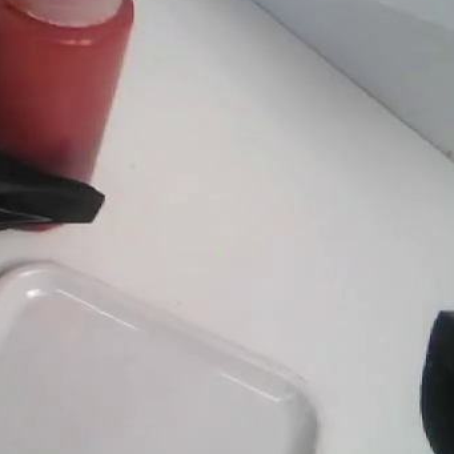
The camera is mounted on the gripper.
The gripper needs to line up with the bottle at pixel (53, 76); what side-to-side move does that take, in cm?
left by 3.9 centimeters
